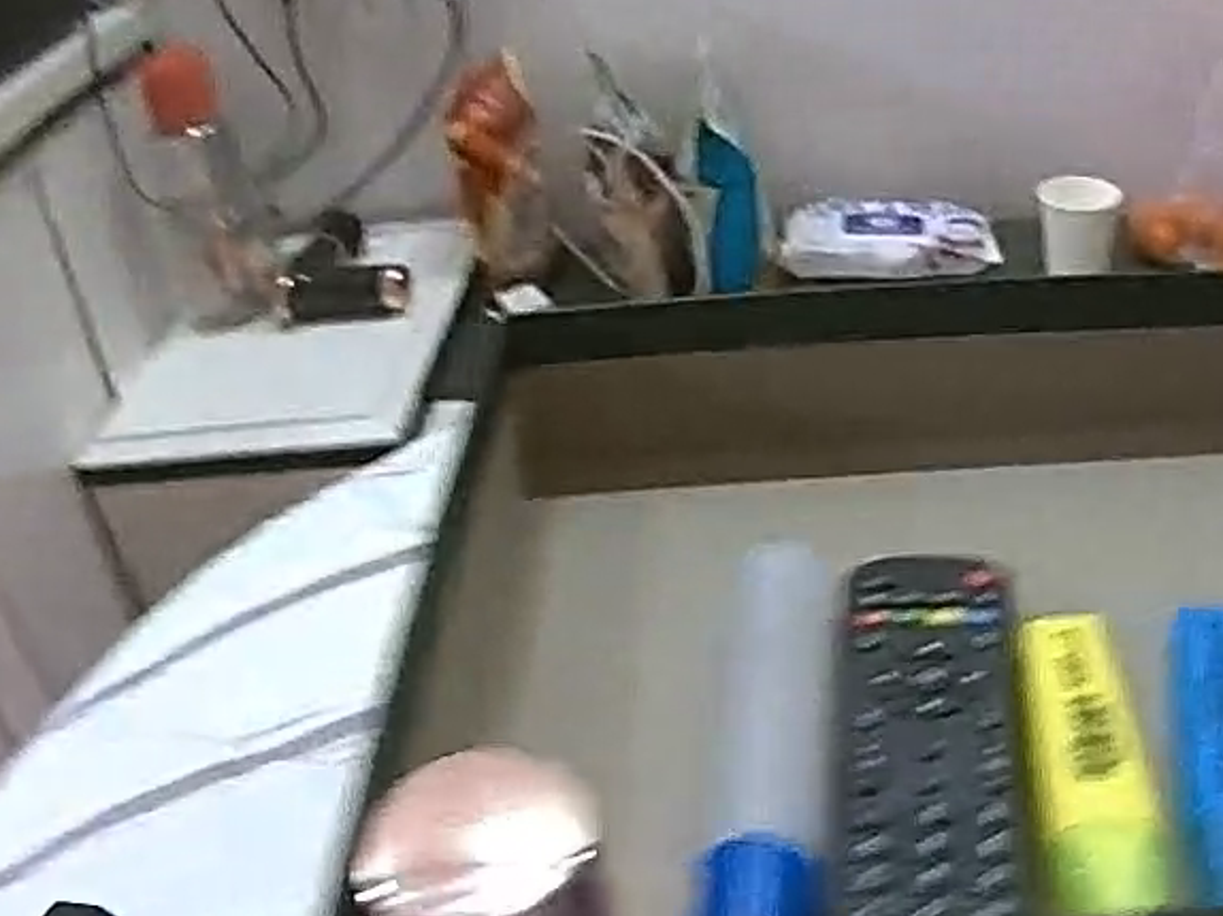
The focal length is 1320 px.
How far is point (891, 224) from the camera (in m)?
1.199
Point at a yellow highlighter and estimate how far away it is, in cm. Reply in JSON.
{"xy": [1096, 810], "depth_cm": 27.3}
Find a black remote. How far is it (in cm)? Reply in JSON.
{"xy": [919, 706], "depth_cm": 30.6}
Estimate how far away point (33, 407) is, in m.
0.975
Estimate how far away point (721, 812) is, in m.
0.282
